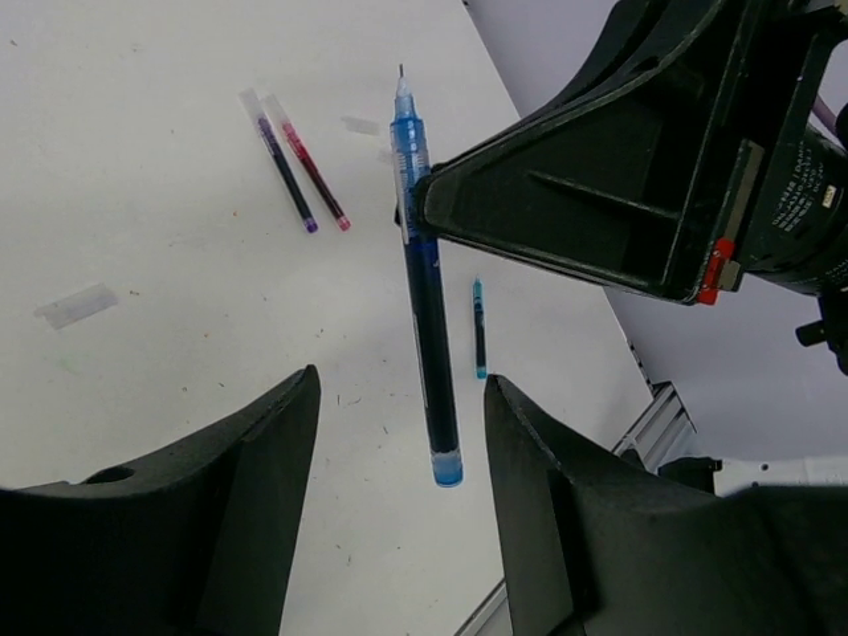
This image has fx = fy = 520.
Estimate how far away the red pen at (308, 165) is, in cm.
48.3
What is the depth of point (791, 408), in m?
0.715
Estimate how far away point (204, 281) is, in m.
0.395
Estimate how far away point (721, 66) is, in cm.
14.7
